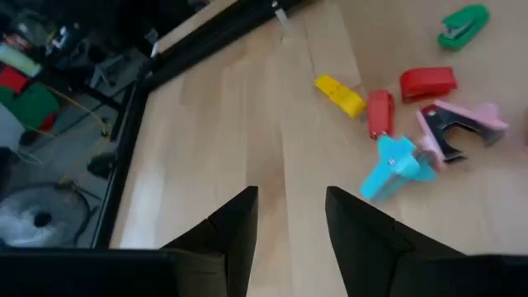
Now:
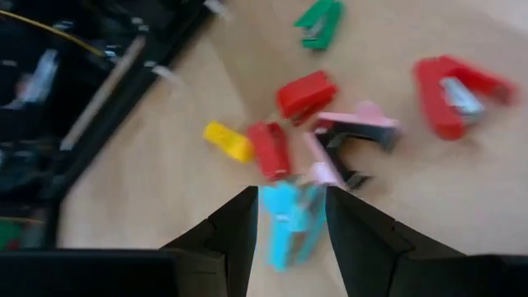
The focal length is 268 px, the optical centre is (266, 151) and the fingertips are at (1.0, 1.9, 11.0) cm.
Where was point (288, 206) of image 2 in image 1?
[402, 156]
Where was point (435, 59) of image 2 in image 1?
out of view
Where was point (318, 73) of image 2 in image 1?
[446, 69]
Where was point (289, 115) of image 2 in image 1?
[406, 94]
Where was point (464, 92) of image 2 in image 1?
out of view
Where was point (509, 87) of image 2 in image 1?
out of view
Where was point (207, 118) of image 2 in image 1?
[319, 69]
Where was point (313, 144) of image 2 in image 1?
[423, 121]
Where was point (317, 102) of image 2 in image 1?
[435, 91]
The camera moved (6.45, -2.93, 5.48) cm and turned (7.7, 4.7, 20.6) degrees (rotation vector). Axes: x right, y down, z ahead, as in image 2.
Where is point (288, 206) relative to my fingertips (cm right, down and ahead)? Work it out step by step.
Same point in image 1: (402, 156)
Lens distortion: small
With the camera's turn undone = (402, 156) rotated by (-7.7, -4.7, -20.6) degrees = (375, 148)
Parallax in x = 375 − 288 = 87 px
Pixels from centre = 375 − 266 = 109 px
Depth = (focal length × move right − pixels from centre × move ahead) / parallax = (268 × 6.45 − 109 × 5.48) / 87 = (1728.6 − 597.32) / 87 = 1131.28 / 87 = 13.0 cm
Right of the camera = (x − centre x) × depth / focal length = (288 − 266) × 13.0 / 268 = 1.1 cm
Down from the camera = (y − centre y) × depth / focal length = (206 − 151) × 13.0 / 268 = 2.7 cm
From the fingertips = (right, down, depth) − fingertips = (1.1, 2.7, 13.0) − (1.0, 1.9, 11.0) = (0.1, 0.8, 2.0) cm
Would closing now pinch that exact spot? no
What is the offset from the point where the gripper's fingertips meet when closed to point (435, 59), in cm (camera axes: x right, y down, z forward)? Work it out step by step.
Same point in image 1: out of view, so can't triangulate
Estimated depth ≈ 12.9 cm
Right of the camera = (x − centre x) × depth / focal length = (435 − 266) × 12.9 / 268 = 8.1 cm
Down from the camera = (y − centre y) × depth / focal length = (59 − 151) × 12.9 / 268 = -4.4 cm
From the fingertips = (right, down, depth) − fingertips = (8.1, -4.4, 12.9) − (1.0, 1.9, 11.0) = (7.1, -6.3, 1.9) cm
Would closing now pinch that exact spot? no
